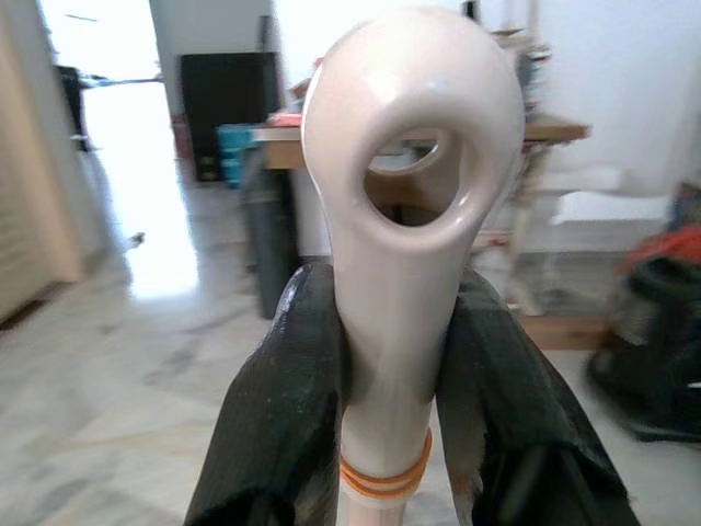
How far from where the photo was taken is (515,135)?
64mm

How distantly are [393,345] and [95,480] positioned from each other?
1083 millimetres

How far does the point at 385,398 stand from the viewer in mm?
85

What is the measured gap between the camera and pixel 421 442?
0.103 metres

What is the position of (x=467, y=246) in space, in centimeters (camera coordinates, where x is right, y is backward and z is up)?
(1.7, -6.8, 0.2)

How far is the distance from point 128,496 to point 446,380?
1029 millimetres

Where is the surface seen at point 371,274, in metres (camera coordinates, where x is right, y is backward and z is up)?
(0.003, -0.067, -0.002)

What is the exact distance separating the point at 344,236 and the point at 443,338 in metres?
0.027

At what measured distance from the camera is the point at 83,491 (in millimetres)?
894

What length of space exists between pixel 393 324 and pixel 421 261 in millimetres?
14

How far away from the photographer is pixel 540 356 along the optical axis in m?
0.073

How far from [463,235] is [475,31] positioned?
1.20 inches

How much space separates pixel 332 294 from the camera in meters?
0.078

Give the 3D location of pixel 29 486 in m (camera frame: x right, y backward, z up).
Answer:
(-0.655, -0.907, -0.455)

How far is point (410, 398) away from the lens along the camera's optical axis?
86mm

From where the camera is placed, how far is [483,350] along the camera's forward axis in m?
0.068

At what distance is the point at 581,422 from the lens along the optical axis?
6.8 cm
